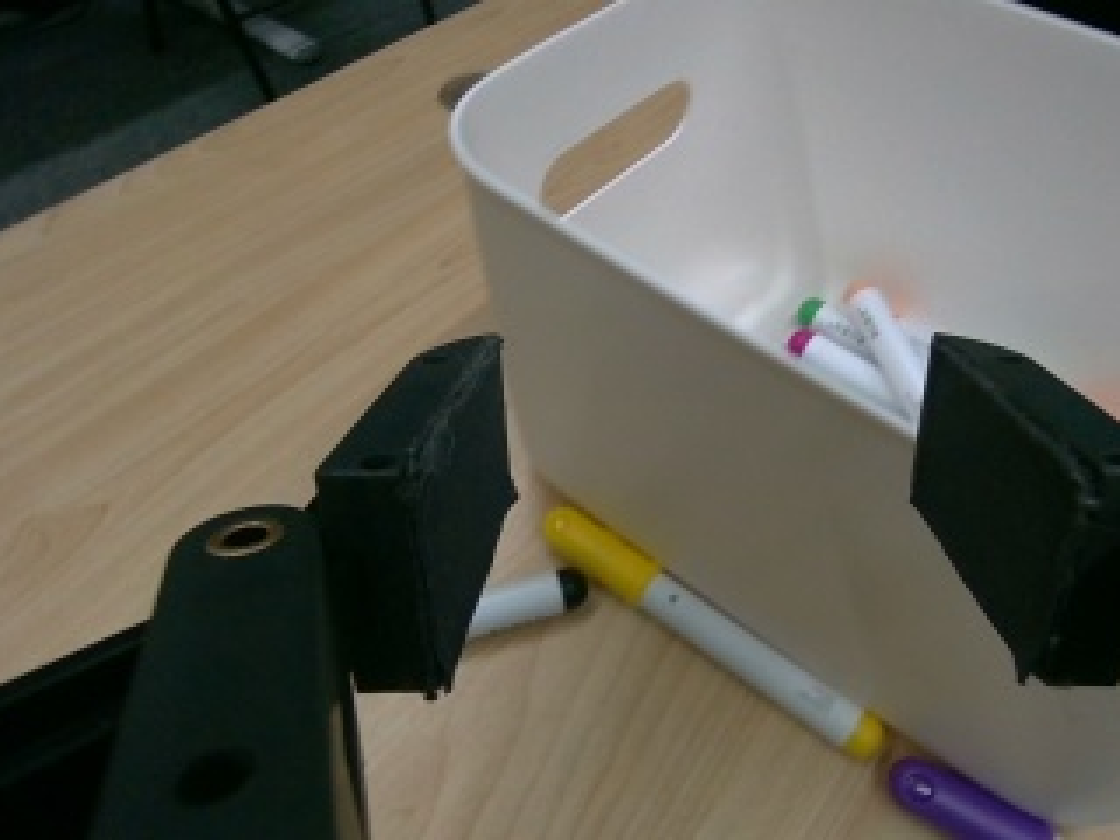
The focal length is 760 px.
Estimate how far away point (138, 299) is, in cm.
34.8
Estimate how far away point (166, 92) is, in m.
1.599
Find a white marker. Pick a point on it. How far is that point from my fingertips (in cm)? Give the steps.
Where the fingertips would meet: pixel (705, 386), depth ≈ 10.8 cm
White marker: pixel (624, 568), depth ≈ 26.5 cm
Ahead = object depth - fingertip depth = 26.5 - 10.8 = 15.7 cm
Right of the fingertips ≈ -2.1 cm
Down from the fingertips ≈ 5.6 cm
Distance = sqrt(ahead^2 + right^2 + down^2) = sqrt(15.7^2 + (-2.1)^2 + 5.6^2) = 16.8 cm
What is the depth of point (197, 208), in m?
0.388
